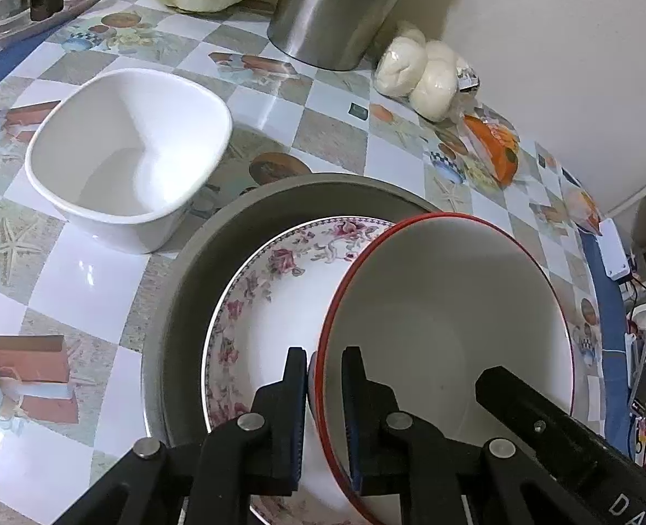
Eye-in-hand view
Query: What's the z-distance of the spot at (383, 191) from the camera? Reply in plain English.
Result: From where the picture was taken, the spot at (383, 191) is about 20.7 centimeters away.
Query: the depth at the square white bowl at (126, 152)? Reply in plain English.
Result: Judging by eye, the square white bowl at (126, 152) is 20.7 centimeters from the camera.
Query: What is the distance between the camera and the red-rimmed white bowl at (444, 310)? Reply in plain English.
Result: From the lens, the red-rimmed white bowl at (444, 310) is about 15.5 centimeters away.
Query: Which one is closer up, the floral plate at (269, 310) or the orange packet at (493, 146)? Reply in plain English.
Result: Between the floral plate at (269, 310) and the orange packet at (493, 146), the one more in the foreground is the floral plate.
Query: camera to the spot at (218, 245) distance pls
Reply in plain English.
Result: The spot at (218, 245) lies at roughly 14.7 centimeters from the camera.
